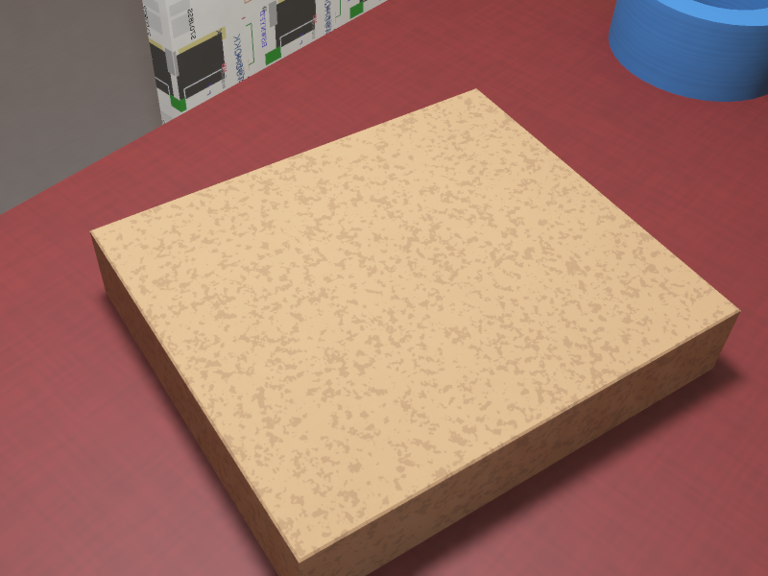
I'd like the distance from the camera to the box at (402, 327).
34.7 cm
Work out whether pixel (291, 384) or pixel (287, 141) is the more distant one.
pixel (287, 141)
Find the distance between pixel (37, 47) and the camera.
199.5 cm
